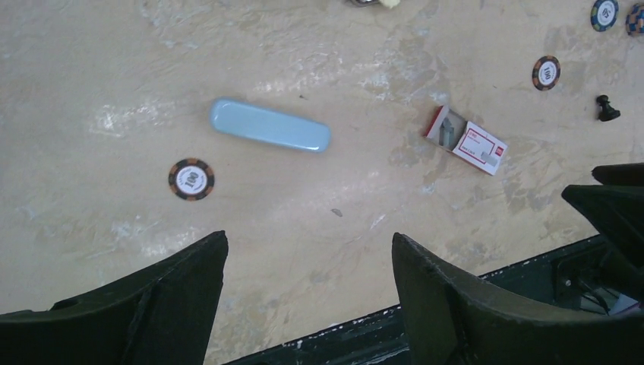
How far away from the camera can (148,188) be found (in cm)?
29.4

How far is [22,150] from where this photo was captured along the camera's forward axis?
0.261 m

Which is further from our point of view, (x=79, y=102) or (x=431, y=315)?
(x=79, y=102)

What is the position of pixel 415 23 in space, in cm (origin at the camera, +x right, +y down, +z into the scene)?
(8.9, -16.2, 32.7)

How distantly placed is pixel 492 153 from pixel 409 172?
0.337ft

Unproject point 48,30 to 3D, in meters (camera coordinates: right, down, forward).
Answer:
(-0.214, -0.118, 0.247)

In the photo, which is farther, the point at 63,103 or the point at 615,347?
the point at 63,103

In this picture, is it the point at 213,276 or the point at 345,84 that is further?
the point at 345,84

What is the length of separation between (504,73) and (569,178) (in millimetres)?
187

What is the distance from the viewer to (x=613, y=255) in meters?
0.468

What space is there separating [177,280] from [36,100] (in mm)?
263

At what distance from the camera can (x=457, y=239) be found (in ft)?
1.343

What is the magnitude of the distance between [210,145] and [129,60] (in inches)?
3.66

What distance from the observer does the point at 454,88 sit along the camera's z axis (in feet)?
1.170

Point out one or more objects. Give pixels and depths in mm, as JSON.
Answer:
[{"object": "stapler", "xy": [269, 125], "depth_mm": 267}]

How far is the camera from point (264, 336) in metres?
0.365

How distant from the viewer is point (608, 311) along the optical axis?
1.575 ft

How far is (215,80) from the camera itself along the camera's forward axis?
0.288 metres
